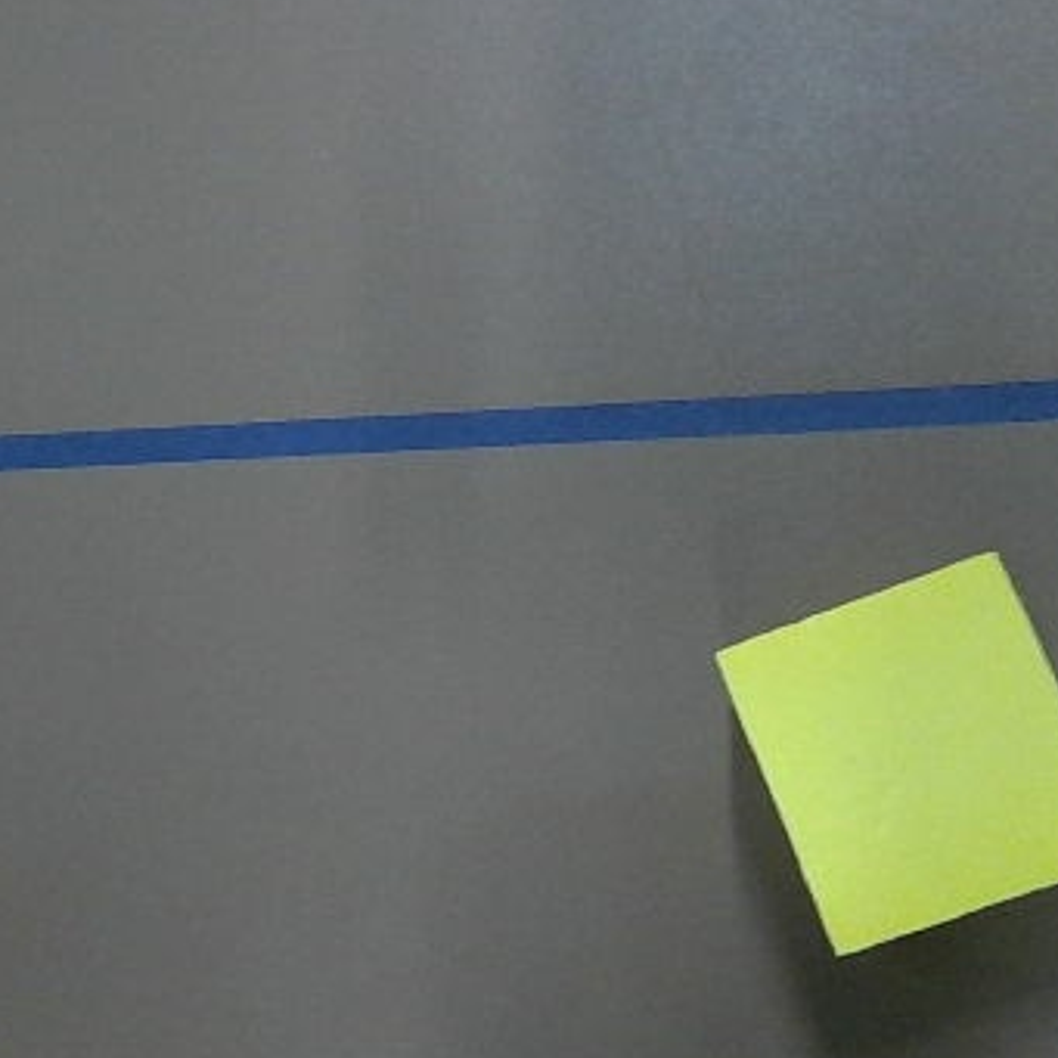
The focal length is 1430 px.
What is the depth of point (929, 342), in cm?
35.7
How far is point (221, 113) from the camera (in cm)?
41.4
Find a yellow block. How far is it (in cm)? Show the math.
Position in the image: (938, 792)
Endpoints: (865, 600), (987, 905)
Apparent size = √((987 − 865)² + (905 − 600)²) = 328 px
Real size ≈ 6.1 cm
Depth = focal length × real size / apparent size = 1430 × 6.1 / 328 = 26.6 cm
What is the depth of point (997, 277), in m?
0.36
